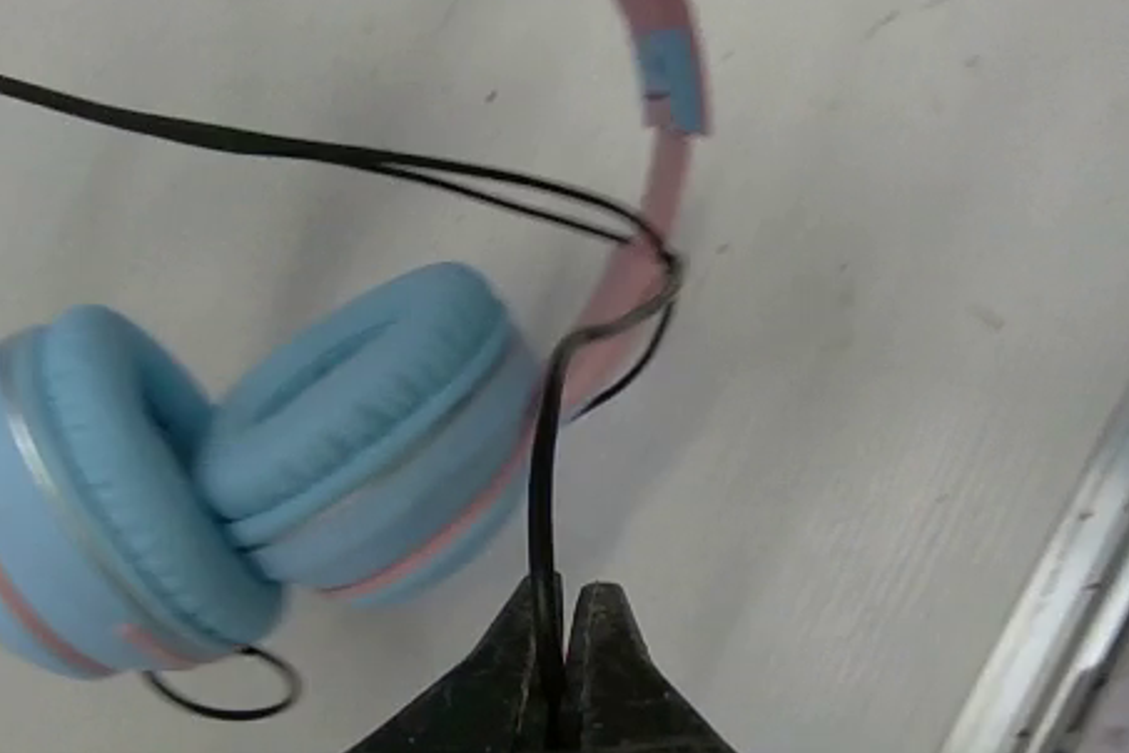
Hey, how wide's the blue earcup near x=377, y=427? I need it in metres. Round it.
about 0.08 m
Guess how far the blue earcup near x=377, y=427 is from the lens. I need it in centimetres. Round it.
about 21 cm
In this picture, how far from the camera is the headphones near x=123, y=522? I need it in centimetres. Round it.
about 20 cm
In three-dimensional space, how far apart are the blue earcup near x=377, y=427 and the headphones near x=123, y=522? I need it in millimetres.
about 54 mm
